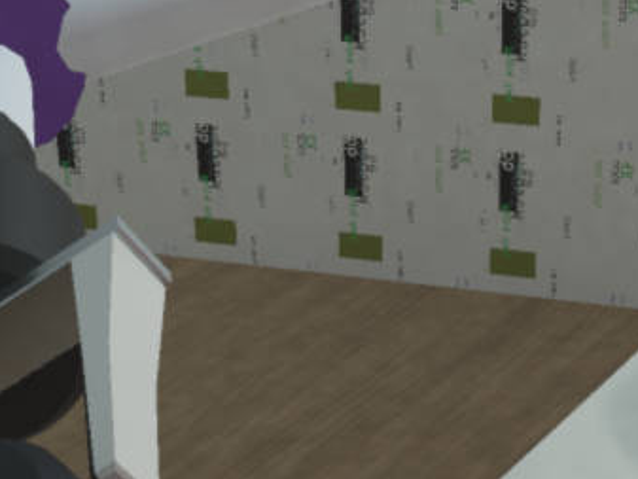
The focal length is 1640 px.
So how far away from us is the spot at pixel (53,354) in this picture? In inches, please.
16.6
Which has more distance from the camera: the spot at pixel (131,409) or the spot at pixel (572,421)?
spot at pixel (572,421)
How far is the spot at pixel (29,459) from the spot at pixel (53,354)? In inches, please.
3.1
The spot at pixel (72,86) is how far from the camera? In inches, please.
22.4
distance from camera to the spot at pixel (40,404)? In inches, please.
17.3
